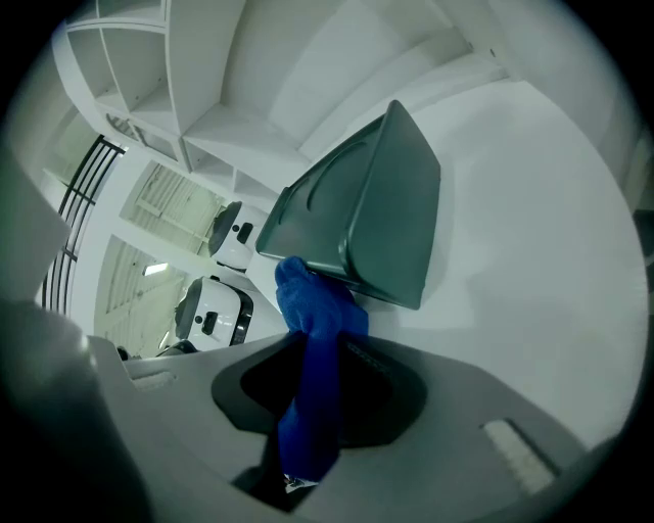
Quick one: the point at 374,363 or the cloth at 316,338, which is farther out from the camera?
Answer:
Looks like the cloth at 316,338.
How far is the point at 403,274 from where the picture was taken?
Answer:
Approximately 8.8 cm.
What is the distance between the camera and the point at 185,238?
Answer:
328.6 cm.
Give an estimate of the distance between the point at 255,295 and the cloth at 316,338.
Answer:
Around 124.2 cm, point to point.
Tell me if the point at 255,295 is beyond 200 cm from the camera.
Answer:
No.
